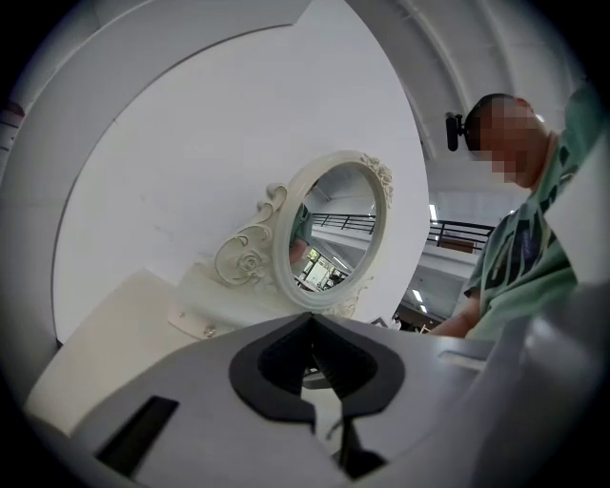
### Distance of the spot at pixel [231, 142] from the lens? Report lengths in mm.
About 322 millimeters

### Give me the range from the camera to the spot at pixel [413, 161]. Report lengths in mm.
About 859 millimeters

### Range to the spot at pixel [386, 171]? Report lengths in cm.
About 58 centimeters

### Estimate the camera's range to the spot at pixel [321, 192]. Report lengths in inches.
About 20 inches

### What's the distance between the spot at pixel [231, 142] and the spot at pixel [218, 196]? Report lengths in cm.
About 16 centimeters

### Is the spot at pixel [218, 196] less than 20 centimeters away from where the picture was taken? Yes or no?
No

